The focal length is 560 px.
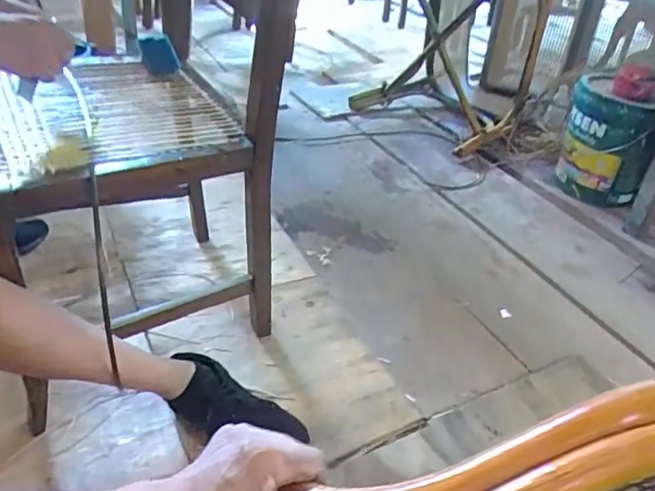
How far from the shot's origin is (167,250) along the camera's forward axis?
137.0cm

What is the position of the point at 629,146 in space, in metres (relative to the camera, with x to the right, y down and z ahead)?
(0.882, -0.291, 1.561)

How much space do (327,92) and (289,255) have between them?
142.3 centimetres

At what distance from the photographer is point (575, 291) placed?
138.7 cm

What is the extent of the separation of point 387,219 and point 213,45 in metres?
1.58

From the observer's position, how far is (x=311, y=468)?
380mm

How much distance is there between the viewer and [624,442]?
0.30 metres

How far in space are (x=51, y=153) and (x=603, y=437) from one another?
2.533 ft

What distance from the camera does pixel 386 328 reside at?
3.943 ft

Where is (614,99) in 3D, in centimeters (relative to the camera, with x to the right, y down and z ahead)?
(85.0, -43.2, 158.3)

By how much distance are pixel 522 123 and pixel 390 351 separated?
4.577ft

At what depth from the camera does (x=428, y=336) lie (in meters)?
1.19

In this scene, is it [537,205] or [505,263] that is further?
[537,205]

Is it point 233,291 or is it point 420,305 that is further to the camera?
point 420,305

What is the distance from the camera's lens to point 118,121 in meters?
1.01

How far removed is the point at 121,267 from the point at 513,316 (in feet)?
2.95

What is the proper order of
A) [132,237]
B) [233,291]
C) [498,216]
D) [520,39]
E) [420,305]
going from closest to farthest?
[233,291], [420,305], [132,237], [498,216], [520,39]

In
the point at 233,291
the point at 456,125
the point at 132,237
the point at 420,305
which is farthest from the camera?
the point at 456,125

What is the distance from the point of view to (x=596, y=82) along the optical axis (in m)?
1.66

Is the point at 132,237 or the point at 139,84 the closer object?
the point at 139,84

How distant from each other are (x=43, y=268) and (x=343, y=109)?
54.20 inches

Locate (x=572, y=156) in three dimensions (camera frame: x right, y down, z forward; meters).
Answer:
(0.790, -0.286, 1.735)

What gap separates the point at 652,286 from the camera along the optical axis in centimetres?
140.2
